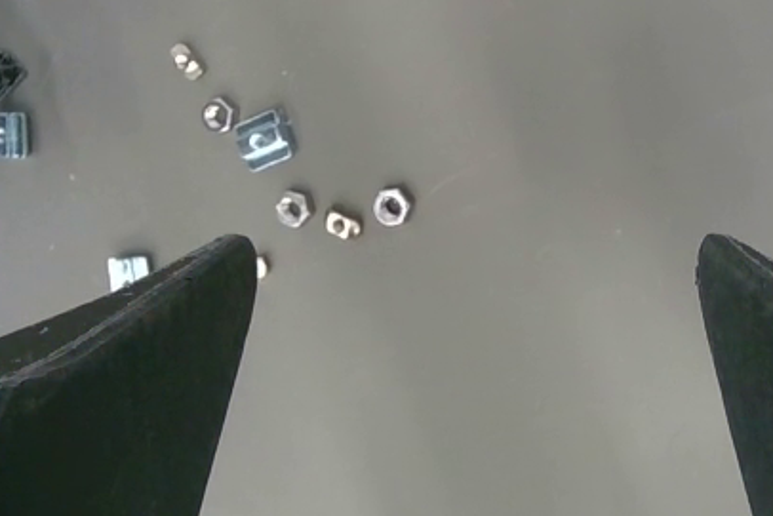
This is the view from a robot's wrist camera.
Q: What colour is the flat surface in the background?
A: Grey
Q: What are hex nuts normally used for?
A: Fastening onto bolts
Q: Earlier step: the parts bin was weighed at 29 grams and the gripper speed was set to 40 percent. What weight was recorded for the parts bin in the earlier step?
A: 29 grams
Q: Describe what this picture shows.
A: Several small metal nuts and fittings lie scattered on a plain surface, with two dark gripper fingers coming in from the left and right edges.
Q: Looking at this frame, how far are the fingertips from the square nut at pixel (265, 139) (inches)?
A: 6.5
